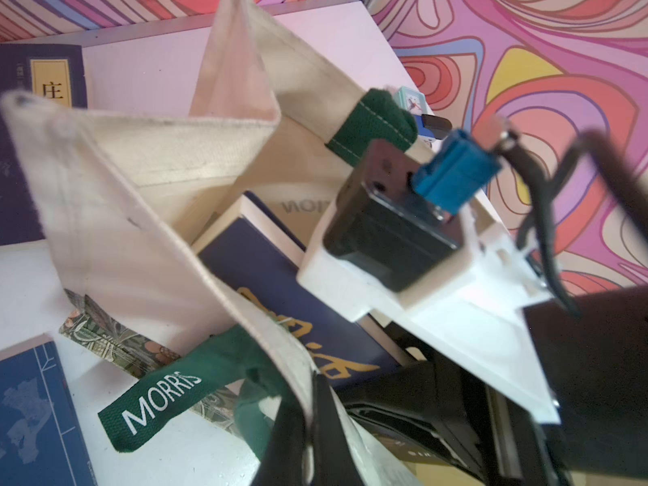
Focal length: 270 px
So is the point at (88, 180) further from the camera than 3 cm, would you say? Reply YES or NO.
YES
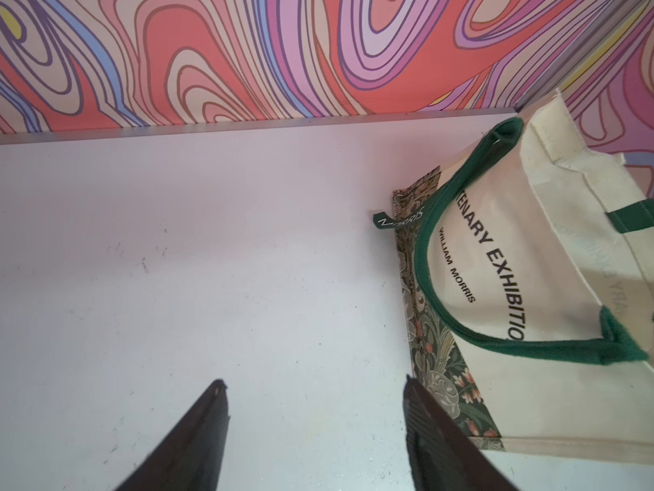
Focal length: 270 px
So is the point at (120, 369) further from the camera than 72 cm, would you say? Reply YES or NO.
NO
